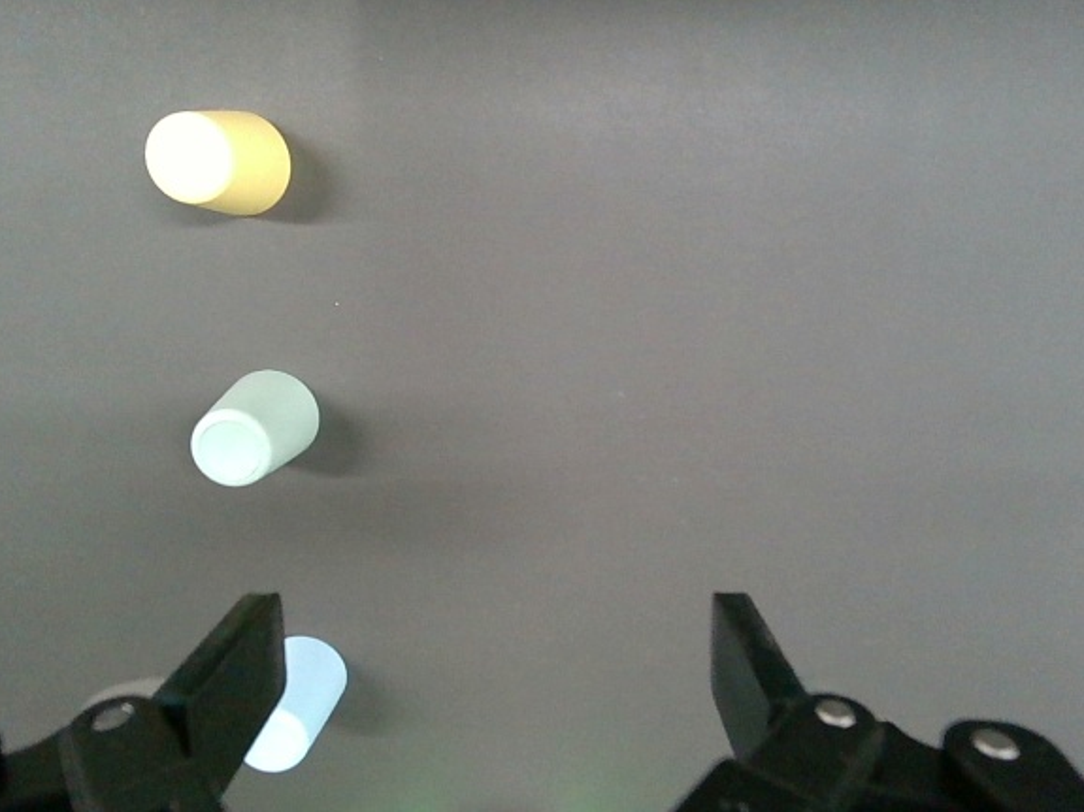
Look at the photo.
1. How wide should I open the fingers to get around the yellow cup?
6.3 cm
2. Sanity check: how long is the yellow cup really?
9.9 cm
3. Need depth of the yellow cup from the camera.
45.8 cm
